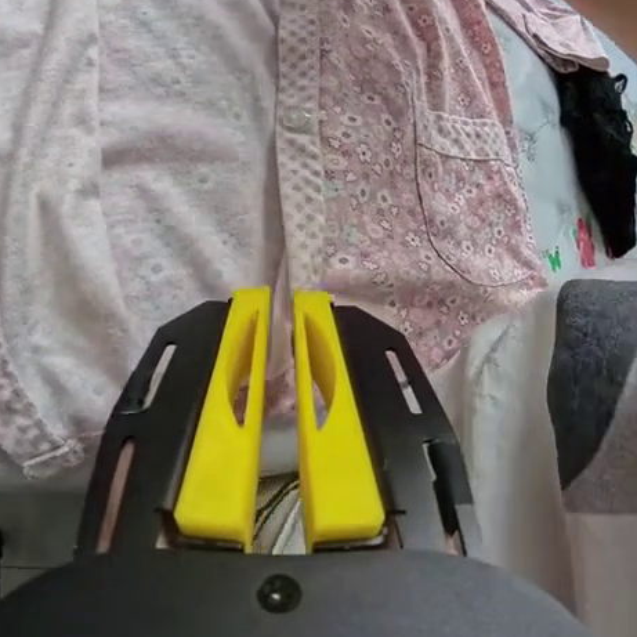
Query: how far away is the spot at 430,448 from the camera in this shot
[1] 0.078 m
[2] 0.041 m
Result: [1]
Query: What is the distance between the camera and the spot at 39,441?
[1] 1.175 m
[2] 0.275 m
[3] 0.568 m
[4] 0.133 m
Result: [4]
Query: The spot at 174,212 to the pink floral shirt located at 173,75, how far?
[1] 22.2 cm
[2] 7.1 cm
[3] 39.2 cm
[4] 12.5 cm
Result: [2]
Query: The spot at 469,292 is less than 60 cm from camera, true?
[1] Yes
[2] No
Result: [1]
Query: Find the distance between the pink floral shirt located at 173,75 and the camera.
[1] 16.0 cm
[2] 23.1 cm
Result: [1]
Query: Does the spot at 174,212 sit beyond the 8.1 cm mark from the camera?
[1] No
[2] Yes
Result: [2]
